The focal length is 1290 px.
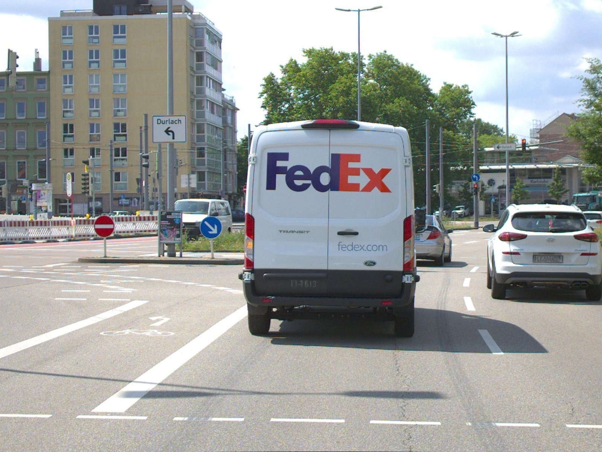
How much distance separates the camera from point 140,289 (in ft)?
75.8

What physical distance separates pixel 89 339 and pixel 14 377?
3.38 meters

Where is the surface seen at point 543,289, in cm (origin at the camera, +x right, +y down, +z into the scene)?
(410, 106, 2168)

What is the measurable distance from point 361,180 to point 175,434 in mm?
5968

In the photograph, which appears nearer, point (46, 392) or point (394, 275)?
point (46, 392)

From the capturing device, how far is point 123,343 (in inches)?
572

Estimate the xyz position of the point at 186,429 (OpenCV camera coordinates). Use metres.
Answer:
(-0.80, 1.41, 9.03)

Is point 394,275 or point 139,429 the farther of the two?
point 394,275

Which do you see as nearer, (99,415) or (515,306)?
(99,415)

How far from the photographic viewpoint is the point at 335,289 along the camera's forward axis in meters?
14.2

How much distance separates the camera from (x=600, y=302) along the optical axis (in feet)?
71.0

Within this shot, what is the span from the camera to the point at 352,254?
14173mm

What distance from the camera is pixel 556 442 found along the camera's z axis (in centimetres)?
855

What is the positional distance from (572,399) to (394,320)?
15.3 feet

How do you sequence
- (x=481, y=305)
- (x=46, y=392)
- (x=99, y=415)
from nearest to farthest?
(x=99, y=415), (x=46, y=392), (x=481, y=305)

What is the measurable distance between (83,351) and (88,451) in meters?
5.63

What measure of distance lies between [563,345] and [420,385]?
168 inches

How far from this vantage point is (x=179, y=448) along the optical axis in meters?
8.32

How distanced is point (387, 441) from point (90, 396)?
296cm

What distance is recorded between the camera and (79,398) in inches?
408

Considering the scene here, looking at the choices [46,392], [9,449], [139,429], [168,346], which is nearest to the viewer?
[9,449]

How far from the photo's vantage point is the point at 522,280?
21.1m

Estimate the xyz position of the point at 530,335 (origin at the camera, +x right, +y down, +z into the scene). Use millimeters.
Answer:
(2854, 1350, 15999)
